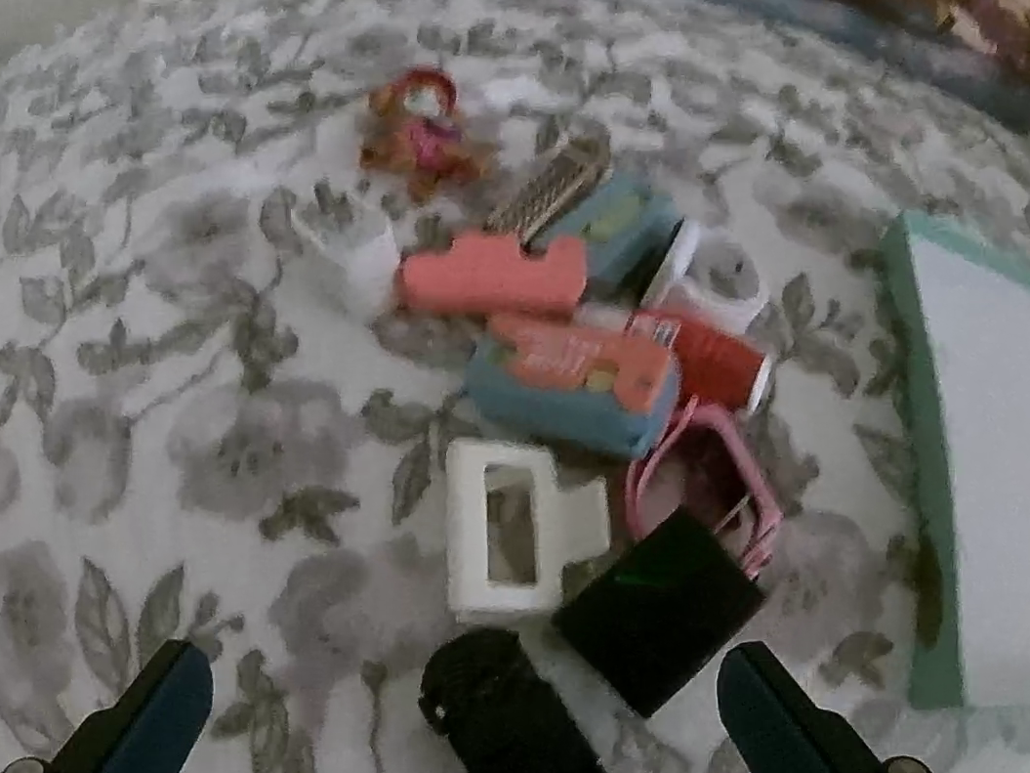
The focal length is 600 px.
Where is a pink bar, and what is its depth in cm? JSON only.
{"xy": [491, 275], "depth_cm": 21.3}
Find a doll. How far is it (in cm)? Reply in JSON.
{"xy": [418, 133], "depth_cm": 24.5}
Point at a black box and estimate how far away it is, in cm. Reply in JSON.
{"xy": [660, 607], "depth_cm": 16.4}
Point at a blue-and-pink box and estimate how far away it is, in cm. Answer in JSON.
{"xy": [567, 382], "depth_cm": 19.4}
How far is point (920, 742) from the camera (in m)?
0.162
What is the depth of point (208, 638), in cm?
18.6
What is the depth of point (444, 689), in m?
0.162
